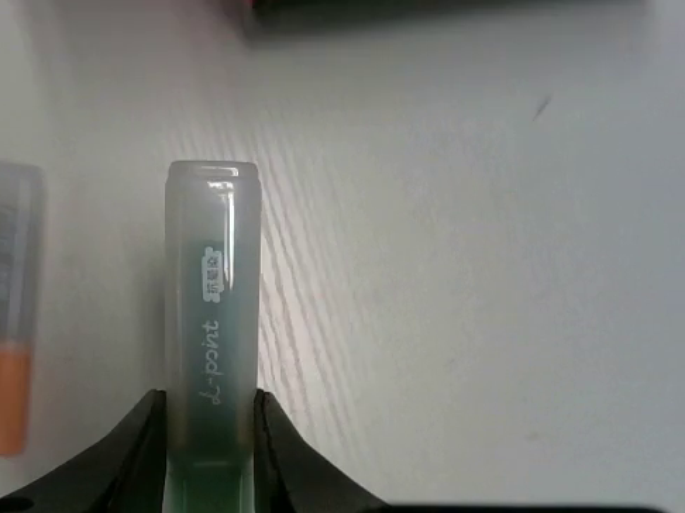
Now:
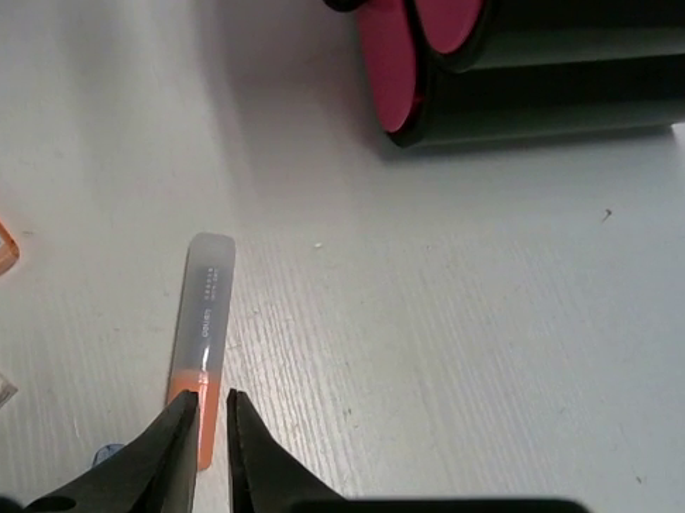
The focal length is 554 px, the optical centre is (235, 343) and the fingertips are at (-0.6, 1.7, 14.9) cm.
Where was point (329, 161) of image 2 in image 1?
[174, 44]
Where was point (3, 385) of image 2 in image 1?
out of view
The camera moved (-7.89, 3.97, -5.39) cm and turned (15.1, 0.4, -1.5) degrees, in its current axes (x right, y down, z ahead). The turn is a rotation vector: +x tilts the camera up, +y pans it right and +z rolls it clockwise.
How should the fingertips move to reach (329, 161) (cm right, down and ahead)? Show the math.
Match in image 1: (174, 44)
Lens distortion: small
Corrected for the turn = (174, 44) rotated by (-15.1, -0.4, 1.5) degrees = (181, 211)
Disparity in x = 181 - 329 = -148 px
Pixels from centre = 181 - 235 = -54 px
Depth = (focal length · move right - pixels from centre · move ahead) / disparity = (554 · (-7.89) - (-54) · (-5.39)) / (-148) = (-4371.06 - 291.06) / (-148) = -4662.12 / (-148) = 31.5 cm
Right of the camera = (x - centre x) · depth / focal length = (329 - 235) · 31.5 / 554 = 5.3 cm
Down from the camera = (y - centre y) · depth / focal length = (161 - 343) · 31.5 / 554 = -10.3 cm
From the fingertips = (right, down, depth) - fingertips = (5.3, -10.3, 31.5) - (-0.6, 1.7, 14.9) = (5.9, -12.0, 16.6) cm
Between the fingers? no
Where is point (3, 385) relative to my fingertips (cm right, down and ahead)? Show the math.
Match in image 1: out of view, so can't triangulate
Depth by eye ≈ 25.2 cm
Right of the camera = (x - centre x) · depth / focal length = (3 - 235) · 25.2 / 554 = -10.6 cm
Down from the camera = (y - centre y) · depth / focal length = (385 - 343) · 25.2 / 554 = 1.9 cm
From the fingertips = (right, down, depth) - fingertips = (-10.6, 1.9, 25.2) - (-0.6, 1.7, 14.9) = (-10.0, 0.2, 10.3) cm
Between the fingers? no
